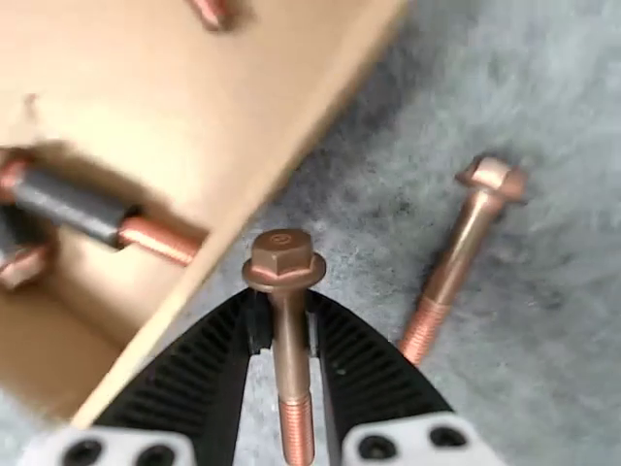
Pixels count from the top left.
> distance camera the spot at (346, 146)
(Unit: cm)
In this image, the depth of the spot at (346, 146) is roughly 14.2 cm.
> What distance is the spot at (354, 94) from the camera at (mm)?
The estimated depth of the spot at (354, 94) from the camera is 138 mm.
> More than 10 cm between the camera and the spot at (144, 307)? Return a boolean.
true
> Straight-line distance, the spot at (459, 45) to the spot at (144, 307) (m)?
Measured point to point, the spot at (459, 45) and the spot at (144, 307) are 0.144 m apart.
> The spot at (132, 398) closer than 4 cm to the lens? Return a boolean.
false
